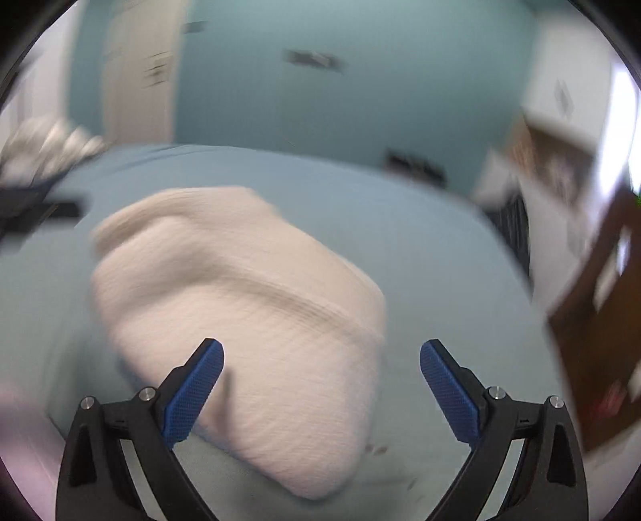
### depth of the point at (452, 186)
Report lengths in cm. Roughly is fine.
176 cm, roughly.

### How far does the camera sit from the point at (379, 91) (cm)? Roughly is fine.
Approximately 138 cm.

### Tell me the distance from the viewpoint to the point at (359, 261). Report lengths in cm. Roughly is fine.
Close to 47 cm.

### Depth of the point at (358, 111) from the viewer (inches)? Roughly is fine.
About 59 in from the camera.

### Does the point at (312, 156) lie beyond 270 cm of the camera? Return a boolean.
false

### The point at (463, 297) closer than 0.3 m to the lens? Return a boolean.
false

